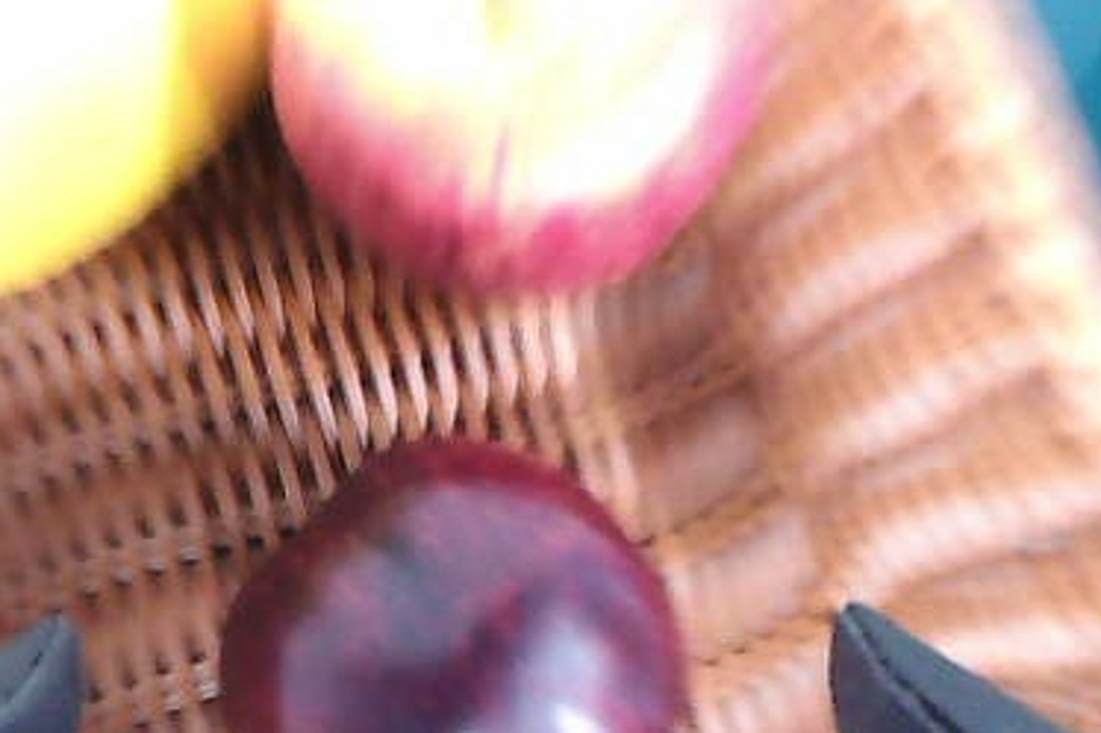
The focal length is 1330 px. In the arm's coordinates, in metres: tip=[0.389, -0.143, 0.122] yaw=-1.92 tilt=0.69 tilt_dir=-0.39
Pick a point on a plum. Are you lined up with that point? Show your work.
Plum: at (454, 675)
Going straight down, the gripper lands at: (459, 677)
Error right in the image ~ 0.000 m
Error up in the image ~ 0.000 m
Image right, in the arm's axes = (cos(yaw), sin(yaw)) = (cos(-1.92), sin(-1.92)) = (-0.342, -0.940)
Image up, in the arm's axes = (-sin(yaw), cos(yaw)) = (0.940, -0.342)
Move = error right * image right + error up * image up = 0.000 * (-0.342, -0.940) + 0.000 * (0.940, -0.342) = (0.000, 0.000) m
Goal = tip + move = (0.389, -0.143) + (0.000, 0.000) = (0.389, -0.143) m
Length of the move = sqrt(0.000**2 + 0.000**2) = 0.000 m
Lined up (within 0.02 m)? 0.000 < 0.02, so yes
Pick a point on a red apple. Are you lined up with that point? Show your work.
Red apple: at (513, 7)
Going straight down, the gripper lands at: (459, 677)
Error right in the image ~ 0.008 m
Error up in the image ~ 0.082 m
Image right, in the arm's axes = (cos(yaw), sin(yaw)) = (cos(-1.92), sin(-1.92)) = (-0.342, -0.940)
Image up, in the arm's axes = (-sin(yaw), cos(yaw)) = (0.940, -0.342)
Move = error right * image right + error up * image up = 0.008 * (-0.342, -0.940) + 0.082 * (0.940, -0.342) = (0.074, -0.036) m
Goal = tip + move = (0.389, -0.143) + (0.074, -0.036) = (0.463, -0.179) m
Length of the move = sqrt(0.074**2 + (-0.036)**2) = 0.082 m
Lined up (within 0.02 m)? 0.082 >= 0.02, so no
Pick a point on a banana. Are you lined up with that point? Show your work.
Banana: at (1, 63)
Going straight down, the gripper lands at: (459, 677)
Error right in the image ~ -0.059 m
Error up in the image ~ 0.077 m
Image right, in the arm's axes = (cos(yaw), sin(yaw)) = (cos(-1.92), sin(-1.92)) = (-0.342, -0.940)
Image up, in the arm's axes = (-sin(yaw), cos(yaw)) = (0.940, -0.342)
Move = error right * image right + error up * image up = -0.059 * (-0.342, -0.940) + 0.077 * (0.940, -0.342) = (0.093, 0.029) m
Goal = tip + move = (0.389, -0.143) + (0.093, 0.029) = (0.482, -0.114) m
Length of the move = sqrt(0.093**2 + 0.029**2) = 0.097 m
Lined up (within 0.02 m)? 0.097 >= 0.02, so no
